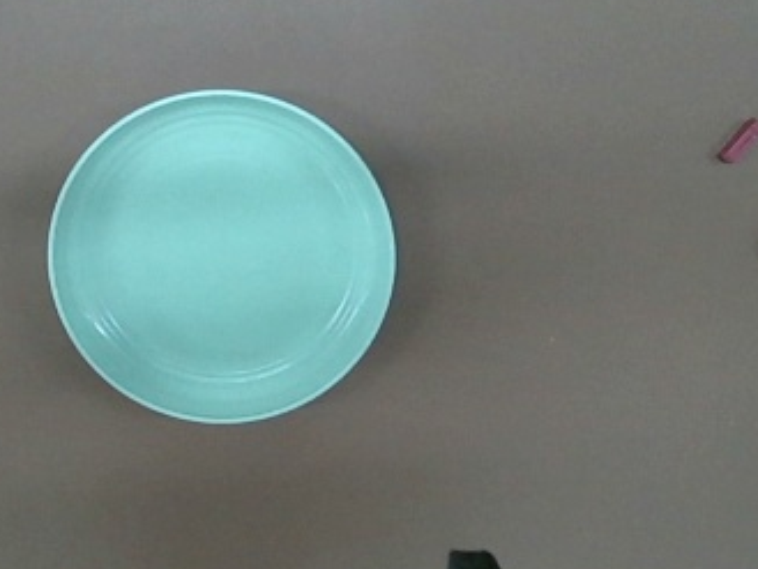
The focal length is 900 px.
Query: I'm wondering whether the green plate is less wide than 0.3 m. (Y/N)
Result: Y.
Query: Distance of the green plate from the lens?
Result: It's roughly 0.526 m from the lens.
